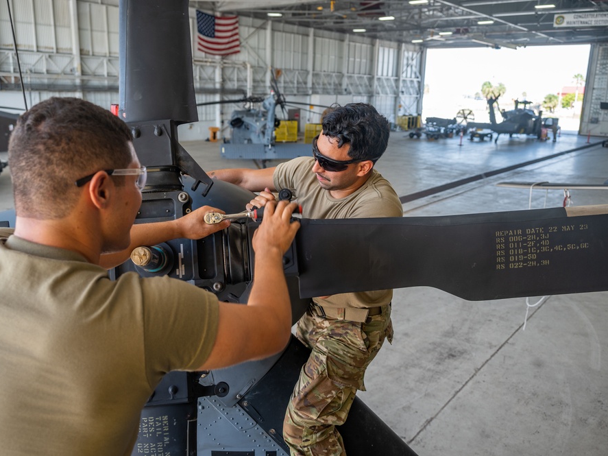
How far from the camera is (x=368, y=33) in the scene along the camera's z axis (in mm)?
29100

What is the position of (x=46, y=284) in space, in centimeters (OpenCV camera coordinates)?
(-54, 12, 103)

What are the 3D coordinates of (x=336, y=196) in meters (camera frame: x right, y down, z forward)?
(0.16, -0.15, 2.44)

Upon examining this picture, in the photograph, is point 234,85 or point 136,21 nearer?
point 136,21

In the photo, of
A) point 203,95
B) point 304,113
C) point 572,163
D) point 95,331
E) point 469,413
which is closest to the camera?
point 95,331

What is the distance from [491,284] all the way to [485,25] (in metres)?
28.0

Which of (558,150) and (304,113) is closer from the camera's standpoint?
(558,150)

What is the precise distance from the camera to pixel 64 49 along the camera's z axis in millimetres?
17081

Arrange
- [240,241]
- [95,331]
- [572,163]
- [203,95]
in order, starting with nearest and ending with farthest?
[95,331]
[240,241]
[572,163]
[203,95]

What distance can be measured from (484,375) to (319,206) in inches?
104

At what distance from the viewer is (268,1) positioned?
18523 millimetres

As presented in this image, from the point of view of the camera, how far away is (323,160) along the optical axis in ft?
7.36

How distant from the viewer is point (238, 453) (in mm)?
2316

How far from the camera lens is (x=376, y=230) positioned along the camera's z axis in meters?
1.69

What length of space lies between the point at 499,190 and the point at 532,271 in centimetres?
1155

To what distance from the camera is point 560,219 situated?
1661 mm

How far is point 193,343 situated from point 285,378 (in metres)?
1.24

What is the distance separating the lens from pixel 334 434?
88.5 inches

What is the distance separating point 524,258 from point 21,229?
4.92ft

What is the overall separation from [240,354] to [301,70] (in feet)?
86.7

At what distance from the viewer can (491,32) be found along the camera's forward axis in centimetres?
2763

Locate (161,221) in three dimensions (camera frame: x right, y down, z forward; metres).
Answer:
(-0.55, -0.03, 1.91)

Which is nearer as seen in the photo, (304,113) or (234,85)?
(234,85)
